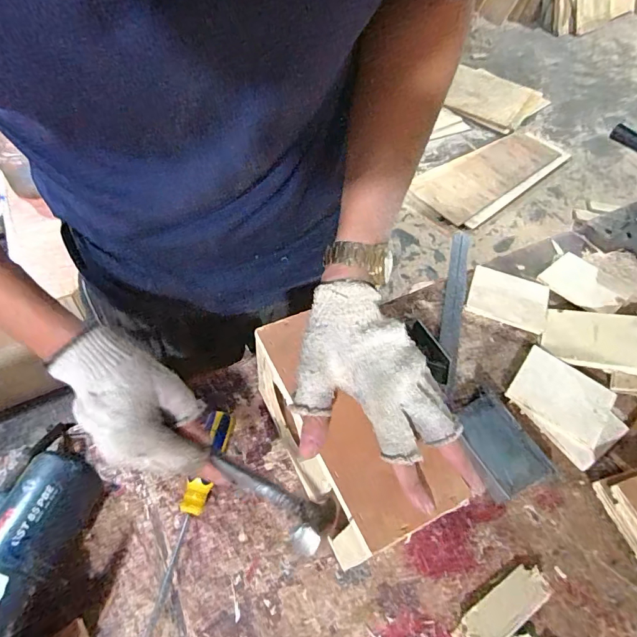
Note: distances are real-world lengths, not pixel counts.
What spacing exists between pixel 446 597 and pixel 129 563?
0.289 meters

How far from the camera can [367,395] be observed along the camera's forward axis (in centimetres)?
31.1

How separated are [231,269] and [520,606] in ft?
1.317

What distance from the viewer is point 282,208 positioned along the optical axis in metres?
0.357

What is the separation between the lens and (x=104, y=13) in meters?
0.178

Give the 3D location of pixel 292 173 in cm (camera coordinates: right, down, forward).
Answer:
(-2.1, -11.3, 32.4)

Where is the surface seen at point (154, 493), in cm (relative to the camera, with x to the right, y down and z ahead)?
(-16.6, 17.6, 40.9)

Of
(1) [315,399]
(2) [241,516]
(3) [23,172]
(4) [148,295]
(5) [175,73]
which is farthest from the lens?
(3) [23,172]

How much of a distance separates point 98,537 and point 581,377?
54.0 cm

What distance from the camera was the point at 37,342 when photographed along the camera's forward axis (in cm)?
33.8

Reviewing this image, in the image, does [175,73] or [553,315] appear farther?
[553,315]

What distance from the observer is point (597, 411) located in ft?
1.529

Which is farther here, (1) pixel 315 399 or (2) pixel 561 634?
(2) pixel 561 634

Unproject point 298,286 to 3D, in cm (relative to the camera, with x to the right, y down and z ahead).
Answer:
(-2.5, -4.0, 51.0)

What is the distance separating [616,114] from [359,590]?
2.676 meters

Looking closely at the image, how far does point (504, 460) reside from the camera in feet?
1.399

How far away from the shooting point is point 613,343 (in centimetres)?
49.9

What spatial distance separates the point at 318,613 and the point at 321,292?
28.2 cm

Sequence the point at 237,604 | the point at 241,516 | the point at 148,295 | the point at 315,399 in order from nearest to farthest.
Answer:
1. the point at 315,399
2. the point at 237,604
3. the point at 241,516
4. the point at 148,295

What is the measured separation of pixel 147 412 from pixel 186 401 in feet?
0.125

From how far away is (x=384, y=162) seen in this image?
1.093 ft

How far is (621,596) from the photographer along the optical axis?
38.5 cm
